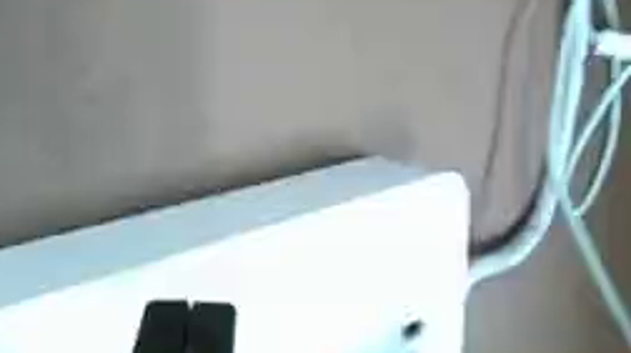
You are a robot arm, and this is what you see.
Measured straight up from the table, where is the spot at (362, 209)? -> Its height is 3 centimeters.
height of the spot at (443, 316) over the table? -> Its height is 3 centimeters.
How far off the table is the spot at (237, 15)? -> Its height is 0 centimeters.
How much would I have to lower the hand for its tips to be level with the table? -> The tips are 6 centimeters up.
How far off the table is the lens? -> The camera is at 16 centimeters.
